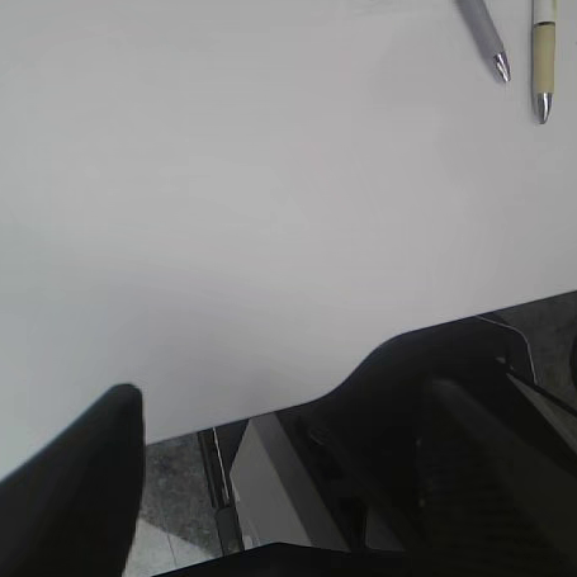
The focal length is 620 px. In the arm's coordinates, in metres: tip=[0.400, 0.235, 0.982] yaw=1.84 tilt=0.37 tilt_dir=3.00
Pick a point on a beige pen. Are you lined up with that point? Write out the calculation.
Beige pen: pixel (542, 77)
Where the gripper would land: (215, 310)
Error right in the image ~ 0.180 m
Error up in the image ~ 0.130 m
Image right, in the arm's axes = (cos(yaw), sin(yaw)) = (cos(1.84), sin(1.84)) = (-0.266, 0.964)
Image up, in the arm's axes = (-sin(yaw), cos(yaw)) = (-0.964, -0.266)
Move = error right * image right + error up * image up = 0.180 * (-0.266, 0.964) + 0.130 * (-0.964, -0.266) = (-0.173, 0.139) m
Goal = tip + move = (0.400, 0.235) + (-0.173, 0.139) = (0.227, 0.374) m
Length of the move = sqrt((-0.173)**2 + 0.139**2) = 0.222 m
Lined up (within 0.02 m)? 0.222 >= 0.02, so no
